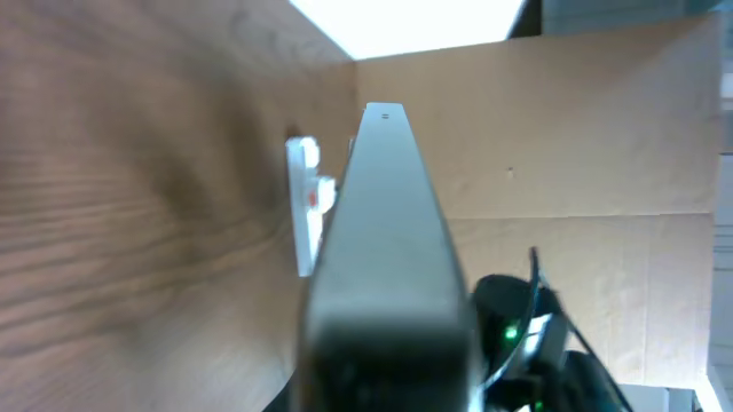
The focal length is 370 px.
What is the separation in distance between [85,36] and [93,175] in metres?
0.092

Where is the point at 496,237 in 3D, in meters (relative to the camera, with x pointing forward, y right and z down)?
(0.911, 0.313, 0.076)

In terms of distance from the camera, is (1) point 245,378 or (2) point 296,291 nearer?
(1) point 245,378

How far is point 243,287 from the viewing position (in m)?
0.418

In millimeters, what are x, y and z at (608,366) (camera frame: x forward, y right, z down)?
(882, 574, 384)

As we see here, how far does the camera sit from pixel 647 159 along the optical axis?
0.802 meters

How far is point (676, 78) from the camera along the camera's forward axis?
769mm

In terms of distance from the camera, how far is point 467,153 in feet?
2.958

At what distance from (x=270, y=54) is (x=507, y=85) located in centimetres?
58.3

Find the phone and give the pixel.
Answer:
(389,229)

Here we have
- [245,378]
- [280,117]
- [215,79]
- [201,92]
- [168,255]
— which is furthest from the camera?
[280,117]

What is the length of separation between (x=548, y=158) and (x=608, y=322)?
0.413 meters

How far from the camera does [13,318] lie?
0.652 ft

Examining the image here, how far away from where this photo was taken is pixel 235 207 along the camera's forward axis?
40.8cm

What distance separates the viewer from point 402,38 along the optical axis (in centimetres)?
80.6

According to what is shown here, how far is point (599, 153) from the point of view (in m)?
0.826

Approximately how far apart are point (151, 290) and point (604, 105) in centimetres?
91.0

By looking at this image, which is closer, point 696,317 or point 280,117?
point 280,117

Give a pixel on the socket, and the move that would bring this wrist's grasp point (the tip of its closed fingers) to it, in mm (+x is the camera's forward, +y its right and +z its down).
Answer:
(305, 206), offset (435, -90, -34)
